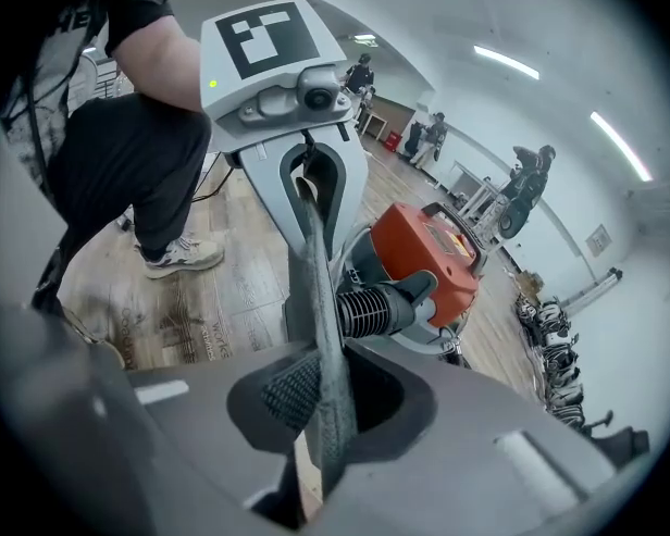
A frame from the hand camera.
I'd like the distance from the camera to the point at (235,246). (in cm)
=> It's roughly 57.6 cm from the lens.
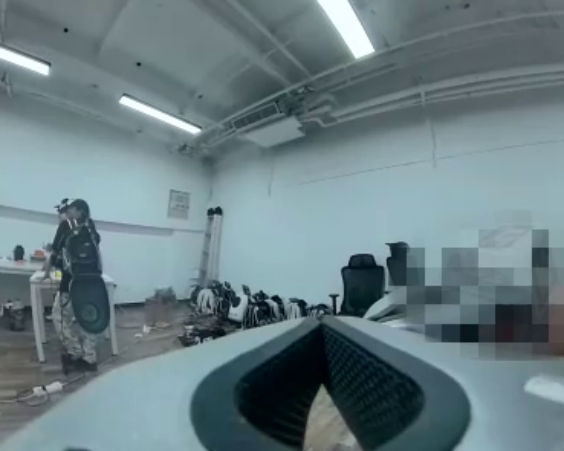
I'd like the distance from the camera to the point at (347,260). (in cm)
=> It's roughly 297.1 cm from the lens.
